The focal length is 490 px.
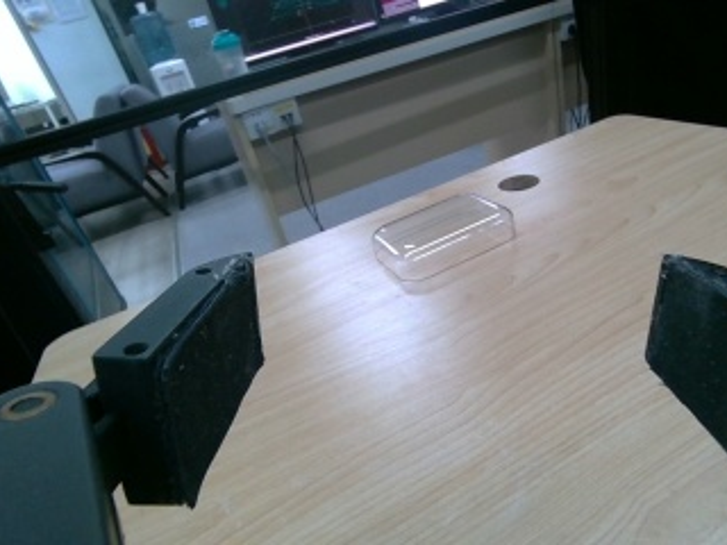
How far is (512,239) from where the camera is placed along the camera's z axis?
48.7cm

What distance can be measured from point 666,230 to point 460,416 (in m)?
0.270

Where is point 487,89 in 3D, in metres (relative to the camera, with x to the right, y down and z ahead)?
(0.351, -0.516, 1.364)

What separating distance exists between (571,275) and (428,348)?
14.1 cm

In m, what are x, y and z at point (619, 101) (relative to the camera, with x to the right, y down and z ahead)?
(0.604, -0.405, 1.112)

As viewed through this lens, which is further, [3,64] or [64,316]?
[3,64]

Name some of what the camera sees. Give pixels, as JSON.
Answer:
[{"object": "clear lid", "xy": [444, 235]}]

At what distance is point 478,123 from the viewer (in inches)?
55.25

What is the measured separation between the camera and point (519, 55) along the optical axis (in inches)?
53.39

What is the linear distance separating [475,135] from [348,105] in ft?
1.315

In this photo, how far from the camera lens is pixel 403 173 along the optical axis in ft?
4.590

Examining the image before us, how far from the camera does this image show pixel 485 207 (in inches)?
21.35

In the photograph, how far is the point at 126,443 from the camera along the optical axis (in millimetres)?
70

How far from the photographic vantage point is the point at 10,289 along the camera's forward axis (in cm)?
109.3

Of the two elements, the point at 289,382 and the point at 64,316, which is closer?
the point at 289,382

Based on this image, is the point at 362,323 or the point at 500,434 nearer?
the point at 500,434

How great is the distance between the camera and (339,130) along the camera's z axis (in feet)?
4.195

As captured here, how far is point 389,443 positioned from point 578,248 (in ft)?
0.845
